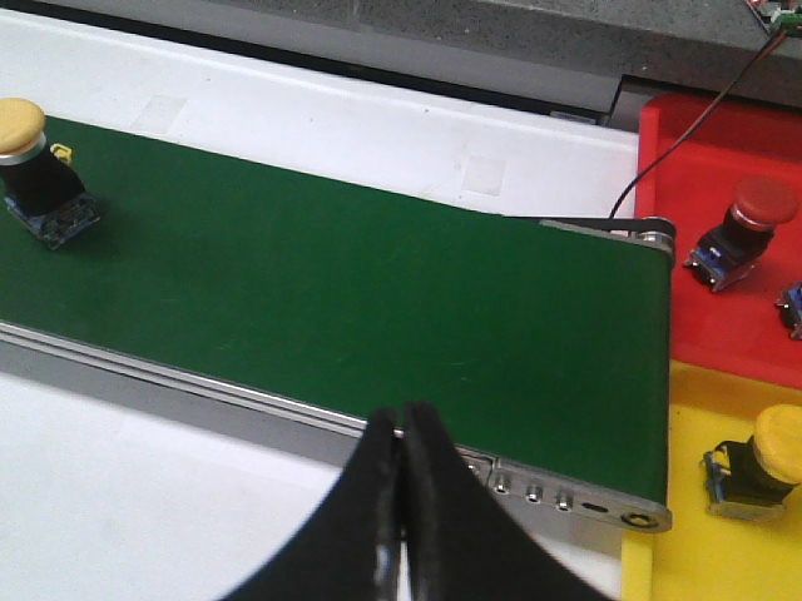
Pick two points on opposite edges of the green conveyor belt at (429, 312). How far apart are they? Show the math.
Real span ~ 31.4 cm
Endpoints: (103, 221), (665, 378)
Span in pixels = sqrt((665 - 103)**2 + (378 - 221)**2) = 584 px
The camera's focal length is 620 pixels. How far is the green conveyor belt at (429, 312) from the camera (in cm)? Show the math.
Depth = focal length * real span / span in pixels = 620 * 31.4 / 584 = 33.3 cm
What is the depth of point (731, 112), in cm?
47.5
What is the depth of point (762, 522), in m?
0.329
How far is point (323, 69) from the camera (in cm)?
56.0
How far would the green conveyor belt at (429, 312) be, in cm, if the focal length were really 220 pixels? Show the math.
Depth = focal length * real span / span in pixels = 220 * 31.4 / 584 = 11.8 cm
